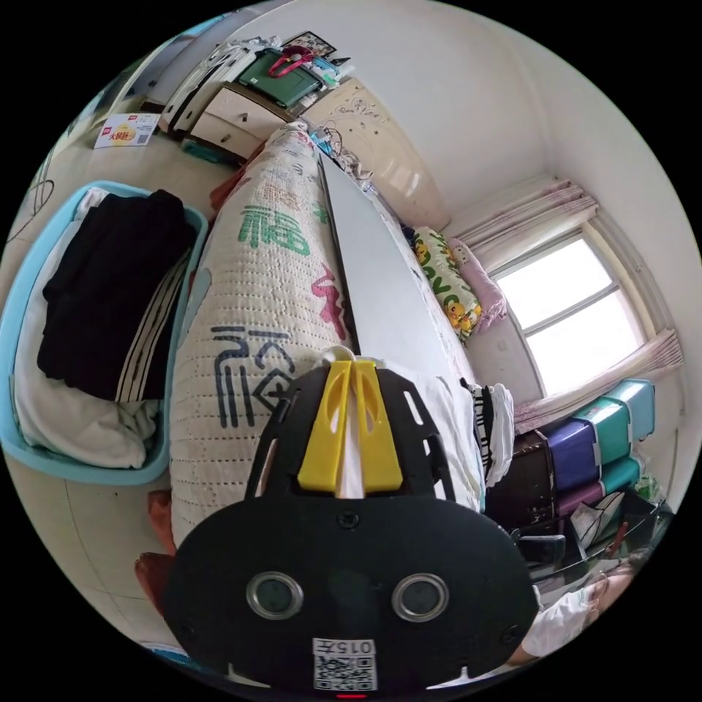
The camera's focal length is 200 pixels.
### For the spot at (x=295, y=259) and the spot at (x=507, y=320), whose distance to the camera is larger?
spot at (x=507, y=320)

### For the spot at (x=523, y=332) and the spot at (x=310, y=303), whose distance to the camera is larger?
spot at (x=523, y=332)

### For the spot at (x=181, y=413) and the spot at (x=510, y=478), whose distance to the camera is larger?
spot at (x=510, y=478)

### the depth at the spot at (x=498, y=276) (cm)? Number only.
231.5

